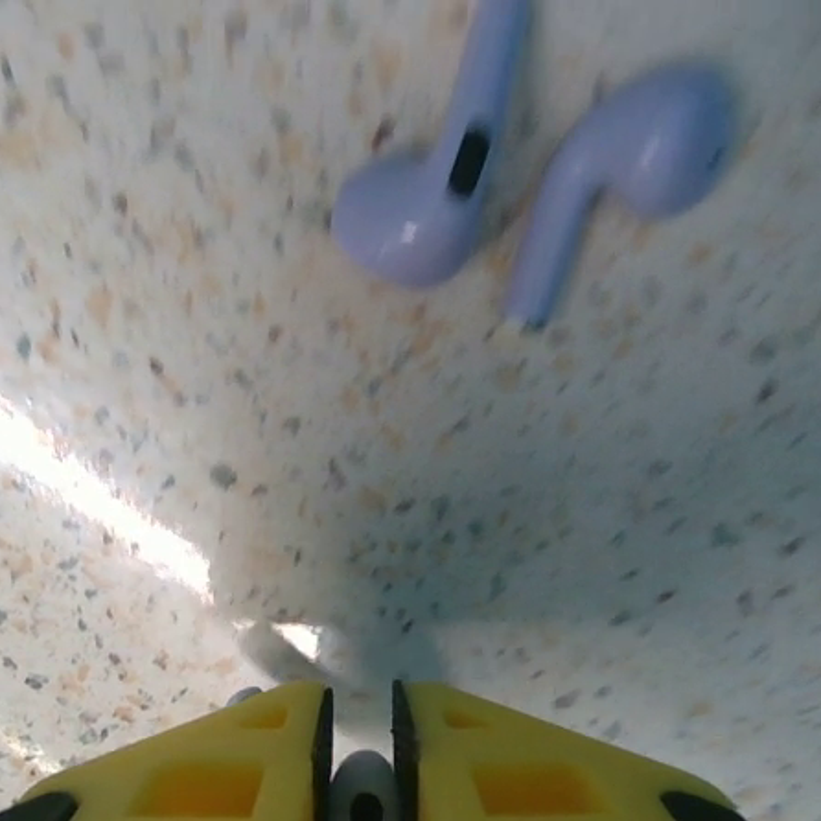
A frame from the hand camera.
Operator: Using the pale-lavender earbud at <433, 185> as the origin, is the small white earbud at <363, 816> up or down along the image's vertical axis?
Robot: down
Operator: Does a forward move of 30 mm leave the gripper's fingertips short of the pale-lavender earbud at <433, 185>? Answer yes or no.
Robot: no
